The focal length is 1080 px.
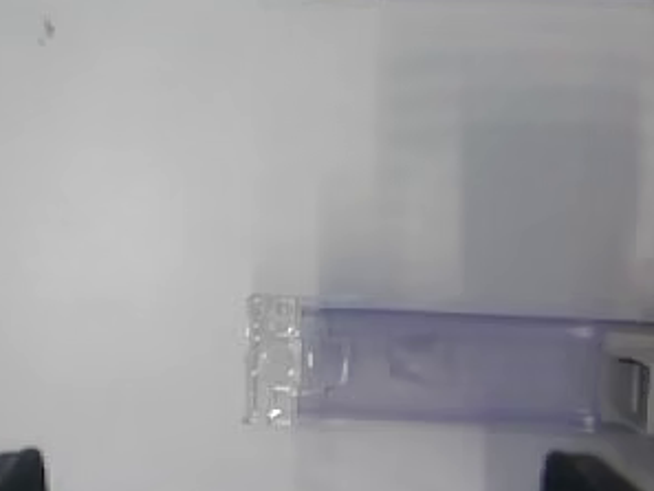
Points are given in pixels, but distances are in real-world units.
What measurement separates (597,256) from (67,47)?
6.71 inches

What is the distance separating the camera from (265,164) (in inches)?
12.72

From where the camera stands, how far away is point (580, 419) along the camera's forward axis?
328 mm

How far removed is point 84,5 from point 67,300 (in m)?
0.089

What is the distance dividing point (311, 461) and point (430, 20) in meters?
0.137

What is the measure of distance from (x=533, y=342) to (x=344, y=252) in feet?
0.206

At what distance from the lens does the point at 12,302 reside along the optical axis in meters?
0.325

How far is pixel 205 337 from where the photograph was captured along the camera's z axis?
0.326 m

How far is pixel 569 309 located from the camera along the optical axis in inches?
12.86

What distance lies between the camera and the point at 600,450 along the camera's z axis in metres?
0.329

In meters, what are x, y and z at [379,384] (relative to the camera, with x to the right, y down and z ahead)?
(0.016, 0.042, 0.328)

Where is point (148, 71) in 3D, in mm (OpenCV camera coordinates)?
(-53, -52, 321)

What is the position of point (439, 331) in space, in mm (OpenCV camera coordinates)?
(34, 26, 327)

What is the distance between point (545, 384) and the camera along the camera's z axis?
0.328m

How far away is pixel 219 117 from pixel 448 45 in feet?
0.234

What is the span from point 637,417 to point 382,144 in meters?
0.105

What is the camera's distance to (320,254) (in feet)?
1.066

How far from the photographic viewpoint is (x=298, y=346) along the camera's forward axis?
12.87 inches
